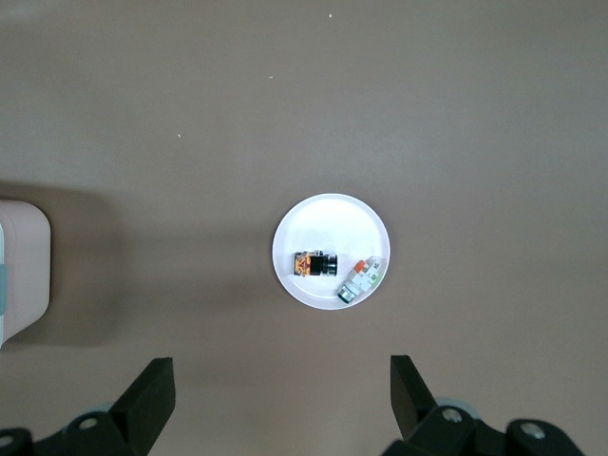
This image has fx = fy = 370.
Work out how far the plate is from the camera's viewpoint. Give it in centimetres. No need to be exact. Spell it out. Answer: fifty-eight centimetres
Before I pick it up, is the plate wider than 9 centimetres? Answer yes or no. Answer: yes
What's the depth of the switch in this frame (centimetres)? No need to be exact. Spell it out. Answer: fifty-six centimetres
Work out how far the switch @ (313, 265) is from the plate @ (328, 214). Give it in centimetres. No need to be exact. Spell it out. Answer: eight centimetres
